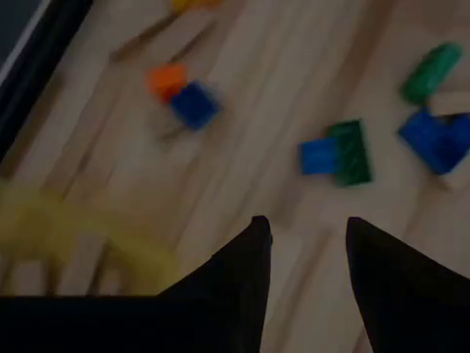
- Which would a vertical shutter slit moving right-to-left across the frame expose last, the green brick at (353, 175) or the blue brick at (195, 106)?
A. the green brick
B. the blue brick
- B.
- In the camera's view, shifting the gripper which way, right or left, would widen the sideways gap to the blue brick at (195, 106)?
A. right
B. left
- A.
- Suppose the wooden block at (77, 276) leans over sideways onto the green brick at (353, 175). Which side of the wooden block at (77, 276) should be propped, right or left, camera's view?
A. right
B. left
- A.
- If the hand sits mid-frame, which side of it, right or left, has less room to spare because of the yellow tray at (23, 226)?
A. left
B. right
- A.
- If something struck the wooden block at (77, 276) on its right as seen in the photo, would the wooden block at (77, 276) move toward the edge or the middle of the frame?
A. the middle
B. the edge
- B.
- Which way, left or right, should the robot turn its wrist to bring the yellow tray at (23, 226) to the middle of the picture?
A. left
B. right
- A.
